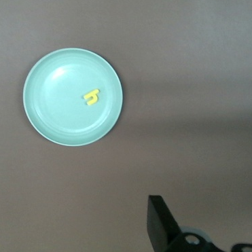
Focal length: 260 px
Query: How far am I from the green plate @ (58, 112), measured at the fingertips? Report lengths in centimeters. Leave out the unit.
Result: 40.1
